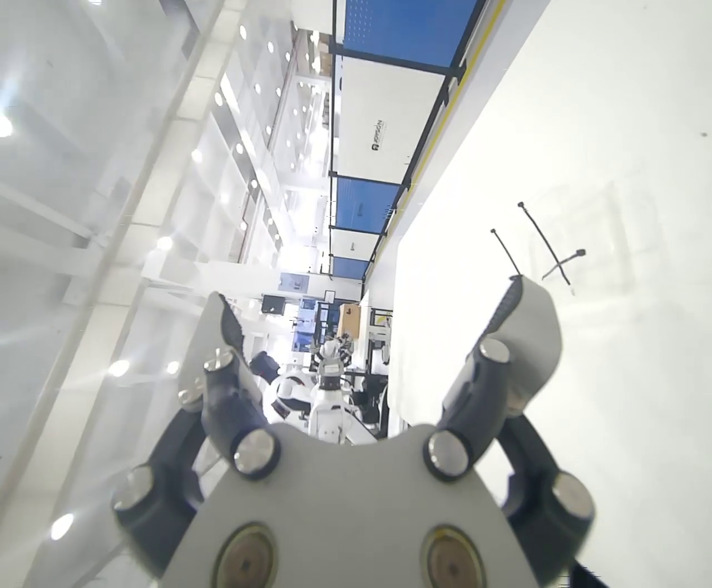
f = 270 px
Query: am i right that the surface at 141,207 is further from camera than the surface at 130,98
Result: Yes.
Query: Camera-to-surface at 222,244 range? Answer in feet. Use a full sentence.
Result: The distance from the camera to the surface at 222,244 is 17.2 feet.
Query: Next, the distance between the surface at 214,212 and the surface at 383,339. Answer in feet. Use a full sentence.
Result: Between the surface at 214,212 and the surface at 383,339, the distance is 15.3 feet.
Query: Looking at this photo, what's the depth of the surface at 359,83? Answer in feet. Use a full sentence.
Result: The estimated depth of the surface at 359,83 from the camera is 7.2 feet.
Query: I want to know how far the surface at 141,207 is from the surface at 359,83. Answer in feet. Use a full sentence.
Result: Measured in 3D, the distance from the surface at 141,207 to the surface at 359,83 is 11.1 feet.
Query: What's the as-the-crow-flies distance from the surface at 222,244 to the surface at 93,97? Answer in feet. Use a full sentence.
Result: A string stretched from the surface at 222,244 to the surface at 93,97 would measure 9.5 feet.
